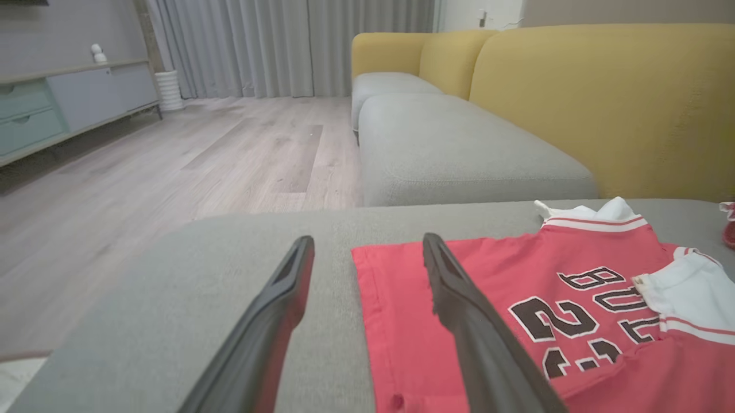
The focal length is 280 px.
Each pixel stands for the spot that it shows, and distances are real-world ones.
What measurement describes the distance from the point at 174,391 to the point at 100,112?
252.1 centimetres

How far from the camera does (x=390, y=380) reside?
0.217m

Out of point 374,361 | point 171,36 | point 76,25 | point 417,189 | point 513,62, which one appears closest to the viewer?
point 374,361

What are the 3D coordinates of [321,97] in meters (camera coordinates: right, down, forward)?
(-0.579, -1.513, 3.501)

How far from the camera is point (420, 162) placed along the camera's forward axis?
2.297 feet

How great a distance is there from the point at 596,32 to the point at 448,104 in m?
0.550

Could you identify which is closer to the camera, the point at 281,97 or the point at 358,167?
the point at 358,167

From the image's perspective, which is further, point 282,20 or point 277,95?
point 277,95

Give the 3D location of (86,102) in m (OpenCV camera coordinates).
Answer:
(-1.846, -0.760, 1.744)

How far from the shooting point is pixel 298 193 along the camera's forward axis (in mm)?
1324

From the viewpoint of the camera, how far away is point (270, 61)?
334.9cm

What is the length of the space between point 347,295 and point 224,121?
2.661m

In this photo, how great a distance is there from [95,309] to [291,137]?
1928mm

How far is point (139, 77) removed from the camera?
2233 mm

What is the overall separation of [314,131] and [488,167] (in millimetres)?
1755

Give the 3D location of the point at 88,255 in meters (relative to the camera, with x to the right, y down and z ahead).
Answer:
(-0.969, 0.130, 0.929)

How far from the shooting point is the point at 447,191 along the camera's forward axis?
0.654m

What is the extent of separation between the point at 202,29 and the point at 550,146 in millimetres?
3873

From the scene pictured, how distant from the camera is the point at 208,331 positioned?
262 mm

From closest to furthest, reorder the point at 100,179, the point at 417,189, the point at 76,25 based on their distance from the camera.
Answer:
the point at 417,189, the point at 100,179, the point at 76,25

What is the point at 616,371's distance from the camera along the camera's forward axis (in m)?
0.202

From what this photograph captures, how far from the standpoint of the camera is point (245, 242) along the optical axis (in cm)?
38.6
